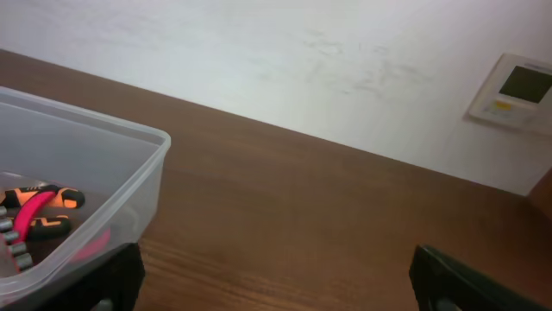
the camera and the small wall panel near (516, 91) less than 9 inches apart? No.
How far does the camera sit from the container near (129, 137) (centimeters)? 28.4 centimeters.
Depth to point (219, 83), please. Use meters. 0.605 meters.
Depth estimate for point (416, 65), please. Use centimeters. 53.8 centimeters.
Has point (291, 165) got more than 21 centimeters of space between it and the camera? Yes.
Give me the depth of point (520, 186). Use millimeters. 621 millimeters.
